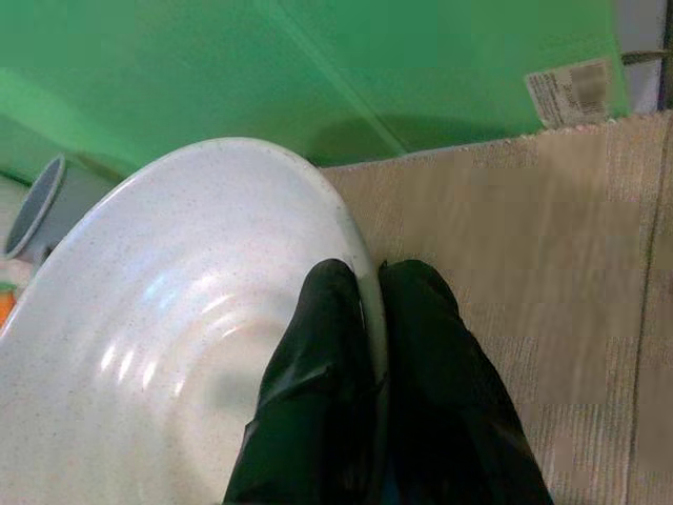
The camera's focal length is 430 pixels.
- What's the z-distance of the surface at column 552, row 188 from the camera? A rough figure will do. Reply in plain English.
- I'd estimate 0.15 meters.
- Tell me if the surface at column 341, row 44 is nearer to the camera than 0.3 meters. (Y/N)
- Y
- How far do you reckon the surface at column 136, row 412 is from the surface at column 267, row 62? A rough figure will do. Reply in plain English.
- The distance is about 0.15 meters.
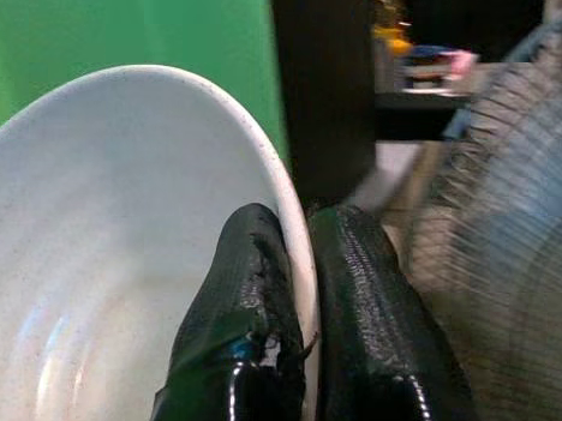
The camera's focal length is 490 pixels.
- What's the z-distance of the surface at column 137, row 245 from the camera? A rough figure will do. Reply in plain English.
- I'd estimate 0.15 meters.
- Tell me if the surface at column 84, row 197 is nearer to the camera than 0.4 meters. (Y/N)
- Y
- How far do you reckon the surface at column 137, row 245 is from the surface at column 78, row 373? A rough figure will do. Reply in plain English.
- The distance is about 0.04 meters.
